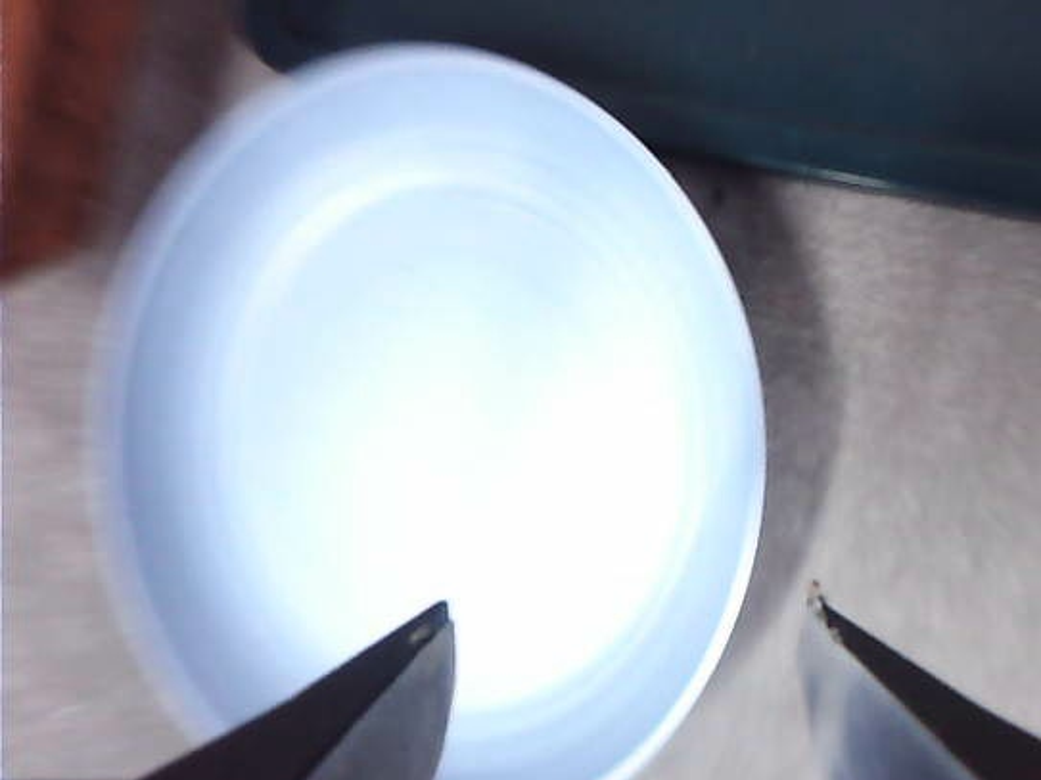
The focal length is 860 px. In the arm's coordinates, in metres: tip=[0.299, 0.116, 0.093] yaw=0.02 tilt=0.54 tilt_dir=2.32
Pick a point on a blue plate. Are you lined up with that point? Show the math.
Blue plate: pixel (420, 420)
Going straight down, the gripper lands at: (737, 577)
Offset right in the picture ≈ -0.095 m
Offset up in the picture ≈ 0.038 m
Picture right, in the arm's axes = (cos(yaw), sin(yaw)) = (cos(0.02), sin(0.02)) = (1.000, 0.020)
Picture up, in the arm's axes = (-sin(yaw), cos(yaw)) = (-0.020, 1.000)
Move = offset right × picture right + offset up × picture up = -0.095 × (1.000, 0.020) + 0.038 × (-0.020, 1.000) = (-0.096, 0.036) m
Target = tip + move = (0.299, 0.116) + (-0.096, 0.036) = (0.203, 0.152) m
Length of the move = √((-0.096)² + 0.036²) = 0.103 m
Lined up (within 0.02 m)? 0.103 ≥ 0.02, so no
